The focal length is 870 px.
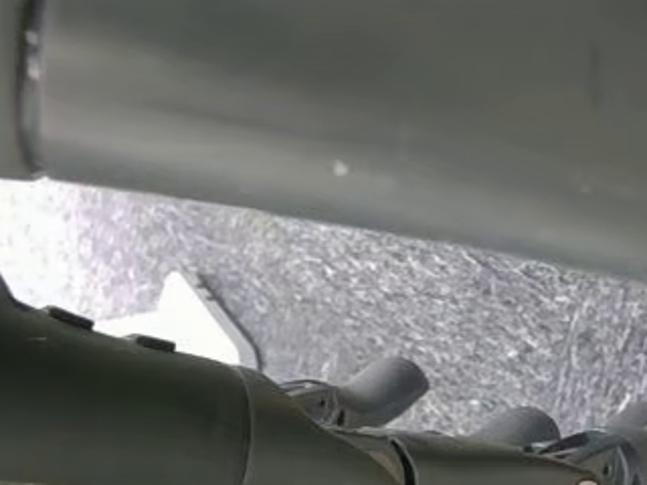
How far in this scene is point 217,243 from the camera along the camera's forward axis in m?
1.271

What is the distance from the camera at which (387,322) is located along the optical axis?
0.940 metres

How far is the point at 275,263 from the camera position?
1138mm

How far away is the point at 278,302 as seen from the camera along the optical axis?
1.123 metres

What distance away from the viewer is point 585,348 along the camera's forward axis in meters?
0.713

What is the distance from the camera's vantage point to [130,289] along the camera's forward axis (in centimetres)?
149.0

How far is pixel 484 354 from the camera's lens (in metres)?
0.815

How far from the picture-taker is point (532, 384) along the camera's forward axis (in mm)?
759
